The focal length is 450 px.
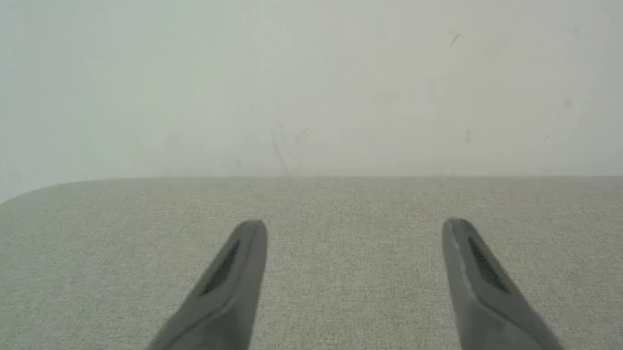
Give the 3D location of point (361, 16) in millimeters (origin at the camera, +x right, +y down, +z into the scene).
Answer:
(60, -191, 544)

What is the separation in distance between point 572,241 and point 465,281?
30.4 cm

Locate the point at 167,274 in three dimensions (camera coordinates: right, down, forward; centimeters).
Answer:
(-10.3, 7.2, 34.5)

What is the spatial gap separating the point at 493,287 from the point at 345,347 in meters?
0.198

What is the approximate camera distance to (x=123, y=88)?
63.7 cm

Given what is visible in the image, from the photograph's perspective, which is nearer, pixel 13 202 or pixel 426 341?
pixel 426 341

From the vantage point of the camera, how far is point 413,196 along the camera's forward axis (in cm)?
42.5

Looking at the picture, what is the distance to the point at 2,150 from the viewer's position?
0.713 metres

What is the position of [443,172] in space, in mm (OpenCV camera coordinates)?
(185, -3, 627)

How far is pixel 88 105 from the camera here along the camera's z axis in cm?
65.7

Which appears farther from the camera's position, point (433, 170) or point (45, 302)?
point (433, 170)

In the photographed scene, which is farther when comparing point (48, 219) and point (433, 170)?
point (433, 170)

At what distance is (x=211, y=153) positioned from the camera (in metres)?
0.666

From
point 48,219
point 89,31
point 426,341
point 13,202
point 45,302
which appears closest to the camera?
point 426,341

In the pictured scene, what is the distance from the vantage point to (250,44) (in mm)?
583

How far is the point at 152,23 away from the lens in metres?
0.588

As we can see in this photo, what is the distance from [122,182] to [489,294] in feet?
1.671

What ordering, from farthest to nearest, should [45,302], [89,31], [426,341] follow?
1. [89,31]
2. [45,302]
3. [426,341]

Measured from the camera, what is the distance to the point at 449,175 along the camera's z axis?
0.626 metres

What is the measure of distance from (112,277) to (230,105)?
1.062ft

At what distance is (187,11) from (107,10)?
0.100 metres

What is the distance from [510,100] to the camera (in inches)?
22.21

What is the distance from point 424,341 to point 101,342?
0.640 feet
